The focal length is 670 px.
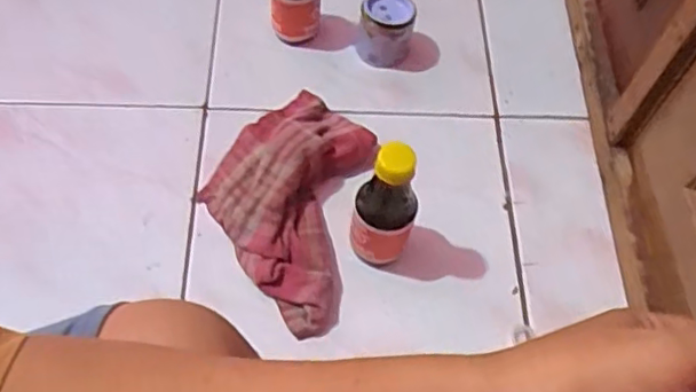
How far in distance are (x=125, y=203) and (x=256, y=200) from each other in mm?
129

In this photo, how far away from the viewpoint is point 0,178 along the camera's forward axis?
0.65 m

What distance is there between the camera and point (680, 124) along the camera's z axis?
0.59m

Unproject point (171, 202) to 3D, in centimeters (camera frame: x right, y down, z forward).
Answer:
(-16.9, 0.6, 62.9)

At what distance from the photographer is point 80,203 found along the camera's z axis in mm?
629

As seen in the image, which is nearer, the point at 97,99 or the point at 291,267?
the point at 291,267

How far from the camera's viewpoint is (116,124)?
69.1 centimetres

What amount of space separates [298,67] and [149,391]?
0.53 m

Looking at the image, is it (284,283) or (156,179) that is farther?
(156,179)

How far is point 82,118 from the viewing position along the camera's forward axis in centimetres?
69.7

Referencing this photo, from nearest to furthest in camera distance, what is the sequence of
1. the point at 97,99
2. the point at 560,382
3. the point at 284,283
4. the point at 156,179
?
1. the point at 560,382
2. the point at 284,283
3. the point at 156,179
4. the point at 97,99

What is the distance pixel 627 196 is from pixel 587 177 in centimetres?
4.9

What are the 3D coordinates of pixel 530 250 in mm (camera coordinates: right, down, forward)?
(166, 50, 631)

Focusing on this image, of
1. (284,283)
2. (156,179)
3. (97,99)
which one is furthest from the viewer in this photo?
(97,99)

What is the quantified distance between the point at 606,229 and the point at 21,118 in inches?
23.49

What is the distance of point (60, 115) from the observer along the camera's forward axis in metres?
0.70

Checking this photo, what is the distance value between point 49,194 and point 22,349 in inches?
14.59

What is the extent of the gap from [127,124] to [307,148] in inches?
8.30

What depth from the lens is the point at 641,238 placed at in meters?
0.62

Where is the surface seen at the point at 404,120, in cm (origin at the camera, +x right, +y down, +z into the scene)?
(5.7, -7.7, 70.2)

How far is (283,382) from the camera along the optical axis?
28.8 centimetres

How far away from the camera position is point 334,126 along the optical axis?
65.2 cm
